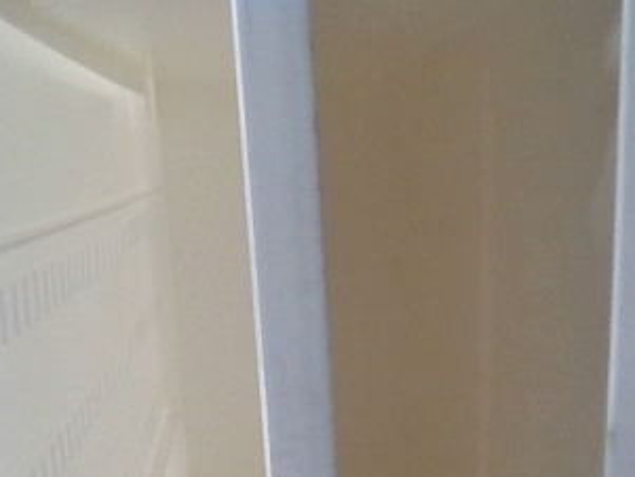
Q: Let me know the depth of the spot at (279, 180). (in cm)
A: ~13.4 cm
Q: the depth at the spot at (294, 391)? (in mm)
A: ~136 mm
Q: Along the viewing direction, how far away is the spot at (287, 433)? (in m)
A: ~0.137 m
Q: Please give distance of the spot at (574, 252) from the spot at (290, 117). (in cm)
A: ~7.6 cm
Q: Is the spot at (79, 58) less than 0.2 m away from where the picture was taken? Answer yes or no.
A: No
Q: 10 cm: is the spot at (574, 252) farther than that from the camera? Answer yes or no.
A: Yes
